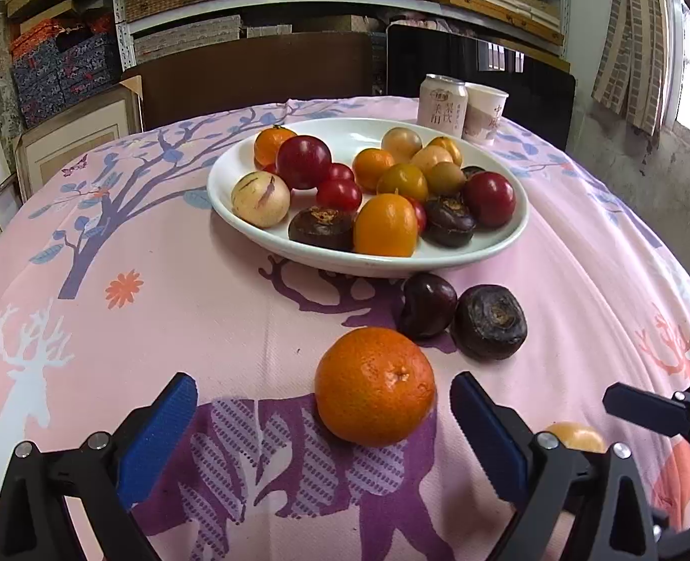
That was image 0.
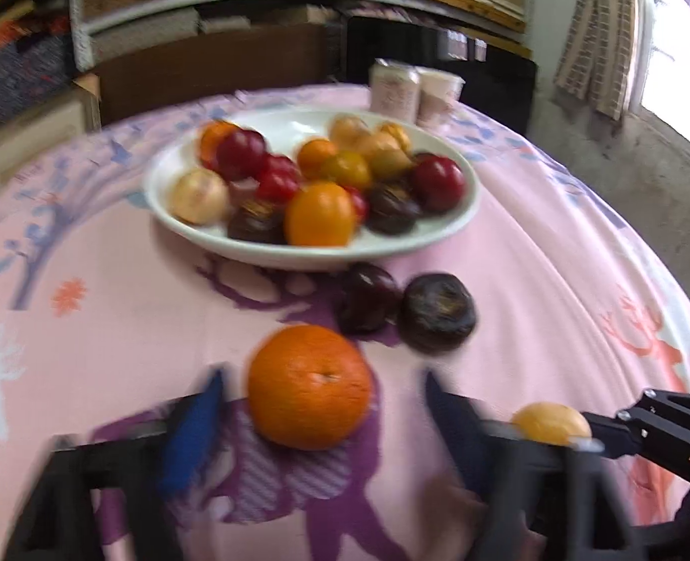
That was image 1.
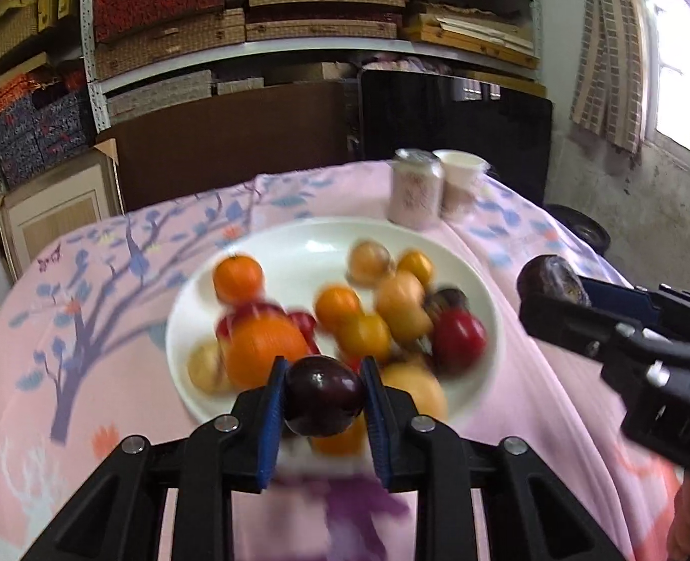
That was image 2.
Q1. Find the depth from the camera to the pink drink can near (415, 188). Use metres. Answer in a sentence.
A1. The pink drink can near (415, 188) lies at roughly 0.348 meters from the camera.

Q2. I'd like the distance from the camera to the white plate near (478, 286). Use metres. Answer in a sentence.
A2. From the viewpoint of this photo, the white plate near (478, 286) is 0.247 meters away.

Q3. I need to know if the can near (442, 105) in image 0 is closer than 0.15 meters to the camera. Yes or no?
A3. no

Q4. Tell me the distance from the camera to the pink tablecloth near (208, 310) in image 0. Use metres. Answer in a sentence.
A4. From the lens, the pink tablecloth near (208, 310) in image 0 is about 0.165 meters away.

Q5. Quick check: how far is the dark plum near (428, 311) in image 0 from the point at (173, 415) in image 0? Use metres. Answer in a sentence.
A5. Measured in 3D, the distance from the dark plum near (428, 311) in image 0 to the point at (173, 415) in image 0 is 0.120 meters.

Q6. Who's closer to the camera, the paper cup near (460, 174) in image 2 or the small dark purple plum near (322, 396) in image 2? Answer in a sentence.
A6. When the paper cup near (460, 174) in image 2 and the small dark purple plum near (322, 396) in image 2 are compared by distance to the camera, the closer is the small dark purple plum.

